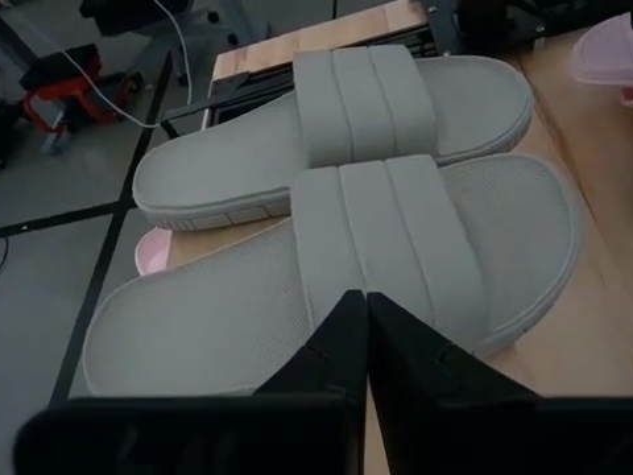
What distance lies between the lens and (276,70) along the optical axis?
2.123 feet

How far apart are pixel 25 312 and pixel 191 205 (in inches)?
79.32

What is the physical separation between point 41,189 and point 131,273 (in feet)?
3.624

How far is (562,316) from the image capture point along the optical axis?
1.099 ft

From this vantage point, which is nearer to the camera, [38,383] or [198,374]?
[198,374]

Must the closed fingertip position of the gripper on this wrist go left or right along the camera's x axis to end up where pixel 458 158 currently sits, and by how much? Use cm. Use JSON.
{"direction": "right", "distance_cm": 6.6}

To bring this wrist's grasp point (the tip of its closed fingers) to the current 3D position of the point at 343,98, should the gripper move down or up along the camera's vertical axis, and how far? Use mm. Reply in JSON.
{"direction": "up", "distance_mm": 97}

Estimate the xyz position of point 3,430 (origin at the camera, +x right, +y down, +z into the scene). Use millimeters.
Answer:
(-1128, 696, 1543)

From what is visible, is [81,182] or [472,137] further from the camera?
[81,182]

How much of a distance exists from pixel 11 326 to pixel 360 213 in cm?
216.2

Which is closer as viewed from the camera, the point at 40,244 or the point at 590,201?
the point at 590,201

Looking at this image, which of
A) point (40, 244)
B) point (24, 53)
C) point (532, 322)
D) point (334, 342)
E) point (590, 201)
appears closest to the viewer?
point (334, 342)

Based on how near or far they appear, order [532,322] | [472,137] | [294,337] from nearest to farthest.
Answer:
1. [532,322]
2. [294,337]
3. [472,137]

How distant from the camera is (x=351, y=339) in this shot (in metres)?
0.077

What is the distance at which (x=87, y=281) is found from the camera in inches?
72.75

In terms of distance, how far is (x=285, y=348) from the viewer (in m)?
0.203

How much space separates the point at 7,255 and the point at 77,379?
1.001 m

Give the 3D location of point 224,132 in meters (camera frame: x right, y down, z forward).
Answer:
(-0.066, -0.075, 0.308)

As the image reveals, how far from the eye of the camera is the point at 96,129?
2632 mm

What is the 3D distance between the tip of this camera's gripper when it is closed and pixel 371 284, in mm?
56

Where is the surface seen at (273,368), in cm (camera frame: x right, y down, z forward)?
(-2.0, 6.1, 19.8)

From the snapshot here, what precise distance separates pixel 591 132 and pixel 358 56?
0.988 feet

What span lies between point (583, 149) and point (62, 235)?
2.271 meters

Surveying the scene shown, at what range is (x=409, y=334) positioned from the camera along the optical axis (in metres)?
0.079

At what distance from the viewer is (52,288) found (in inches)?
74.91

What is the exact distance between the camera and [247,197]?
266 millimetres

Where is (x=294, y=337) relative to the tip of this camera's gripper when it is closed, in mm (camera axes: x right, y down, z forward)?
(-23, 28, 96)
